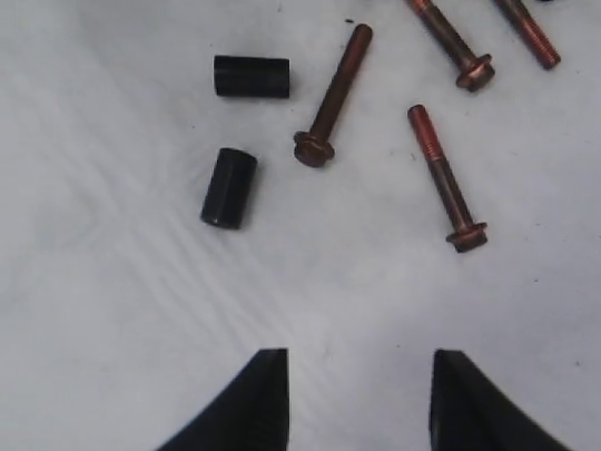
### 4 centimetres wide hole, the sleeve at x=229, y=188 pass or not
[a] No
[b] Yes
b

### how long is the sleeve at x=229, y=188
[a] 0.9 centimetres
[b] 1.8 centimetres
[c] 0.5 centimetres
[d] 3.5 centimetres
d

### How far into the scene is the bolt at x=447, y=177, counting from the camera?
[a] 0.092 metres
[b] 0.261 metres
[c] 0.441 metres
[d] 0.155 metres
b

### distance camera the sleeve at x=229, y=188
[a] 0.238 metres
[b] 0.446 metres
a

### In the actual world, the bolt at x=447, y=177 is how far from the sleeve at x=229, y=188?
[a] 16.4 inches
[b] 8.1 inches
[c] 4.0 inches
c

